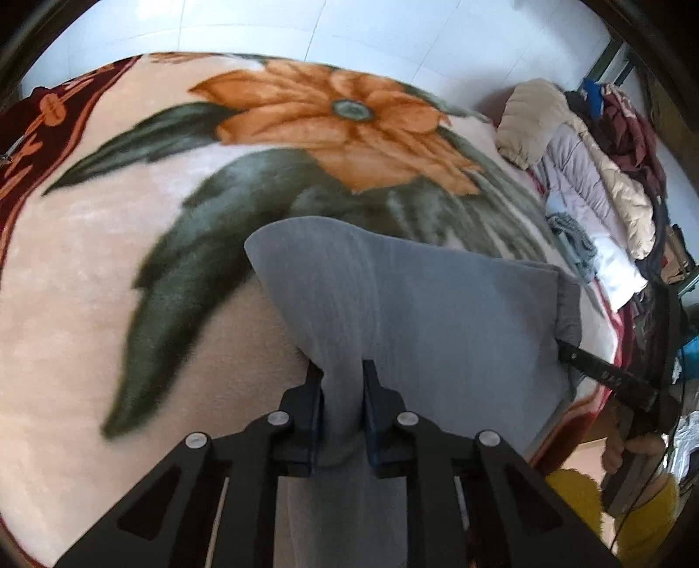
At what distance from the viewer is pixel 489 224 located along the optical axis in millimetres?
275

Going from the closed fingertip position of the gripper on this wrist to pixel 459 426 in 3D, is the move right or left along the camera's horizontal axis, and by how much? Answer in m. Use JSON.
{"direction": "right", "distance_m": 0.071}

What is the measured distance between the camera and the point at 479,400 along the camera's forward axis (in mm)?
143

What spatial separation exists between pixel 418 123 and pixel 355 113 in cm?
13.7

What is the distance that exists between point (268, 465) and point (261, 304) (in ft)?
0.323

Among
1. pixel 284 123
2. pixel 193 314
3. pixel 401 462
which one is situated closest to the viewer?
pixel 401 462

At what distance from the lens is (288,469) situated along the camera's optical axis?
6.7cm

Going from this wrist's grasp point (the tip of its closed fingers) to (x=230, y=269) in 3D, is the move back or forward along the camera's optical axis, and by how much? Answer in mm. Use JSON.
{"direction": "forward", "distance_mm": 20}

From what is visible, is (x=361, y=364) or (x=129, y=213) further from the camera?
(x=129, y=213)

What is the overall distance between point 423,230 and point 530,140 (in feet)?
1.781

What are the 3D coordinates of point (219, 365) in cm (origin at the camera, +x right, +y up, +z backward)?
(-6.0, -3.4, -12.3)

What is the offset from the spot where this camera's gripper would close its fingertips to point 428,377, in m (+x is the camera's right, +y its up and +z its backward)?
(0.050, -0.010, -0.008)

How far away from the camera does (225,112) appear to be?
27.1 centimetres

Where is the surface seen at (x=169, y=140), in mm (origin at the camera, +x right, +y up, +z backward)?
(-185, 172, -212)

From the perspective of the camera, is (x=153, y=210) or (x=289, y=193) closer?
(x=153, y=210)

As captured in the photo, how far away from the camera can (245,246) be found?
0.156m

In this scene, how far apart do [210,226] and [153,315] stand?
0.236 feet

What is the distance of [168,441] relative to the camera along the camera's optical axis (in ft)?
0.315

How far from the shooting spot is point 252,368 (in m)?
0.128

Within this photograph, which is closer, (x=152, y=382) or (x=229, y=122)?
(x=152, y=382)

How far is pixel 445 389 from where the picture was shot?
5.49 inches

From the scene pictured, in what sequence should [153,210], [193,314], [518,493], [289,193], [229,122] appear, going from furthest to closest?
1. [229,122]
2. [289,193]
3. [153,210]
4. [193,314]
5. [518,493]

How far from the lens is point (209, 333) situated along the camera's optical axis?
12.9 centimetres

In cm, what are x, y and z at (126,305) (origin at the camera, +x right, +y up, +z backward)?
(-12.3, -0.4, -11.9)

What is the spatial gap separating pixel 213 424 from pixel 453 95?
1.006 meters

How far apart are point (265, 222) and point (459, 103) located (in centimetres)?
91.5

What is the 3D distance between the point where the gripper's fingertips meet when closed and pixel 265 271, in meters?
0.063
